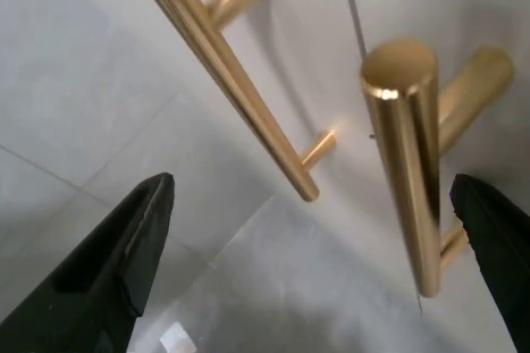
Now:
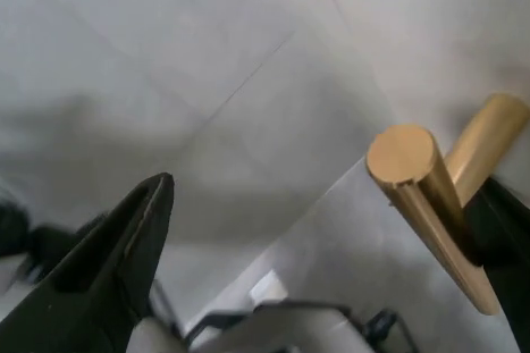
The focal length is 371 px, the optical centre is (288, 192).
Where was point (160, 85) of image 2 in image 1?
[18, 156]
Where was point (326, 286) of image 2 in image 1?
[231, 347]
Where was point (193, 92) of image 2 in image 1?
[61, 160]
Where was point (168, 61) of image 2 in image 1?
[26, 130]
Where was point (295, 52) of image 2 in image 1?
[176, 114]
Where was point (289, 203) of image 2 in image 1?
[187, 262]
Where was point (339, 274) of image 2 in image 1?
[244, 332]
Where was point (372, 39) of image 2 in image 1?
hidden
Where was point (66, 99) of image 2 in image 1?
out of view
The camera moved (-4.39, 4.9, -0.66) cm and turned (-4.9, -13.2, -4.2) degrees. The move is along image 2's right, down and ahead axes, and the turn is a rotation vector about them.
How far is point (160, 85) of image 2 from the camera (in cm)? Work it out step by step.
Match in image 1: (18, 156)
Lens distortion: small
With the camera's turn undone = (18, 156) rotated by (4.9, 13.2, 4.2) degrees = (133, 115)
Parallax in y = 115 - 85 = 30 px
Pixels from centre = 115 - 192 = -77 px
Depth = (focal length × move down - pixels from centre × move ahead) / parallax = (371 × 4.9 - (-77) × (-0.66)) / 30 = (1817.9 - 50.82) / 30 = 1767.08 / 30 = 58.9 cm
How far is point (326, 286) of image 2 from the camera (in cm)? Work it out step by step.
Match in image 1: (231, 347)
Lens distortion: small
With the camera's turn undone = (231, 347) rotated by (4.9, 13.2, 4.2) degrees = (308, 308)
Parallax in y = 308 - 286 = 22 px
Pixels from centre = 308 - 192 = 116 px
Depth = (focal length × move down - pixels from centre × move ahead) / parallax = (371 × 4.9 - 116 × (-0.66)) / 22 = (1817.9 - (-76.56)) / 22 = 1894.46 / 22 = 86.1 cm
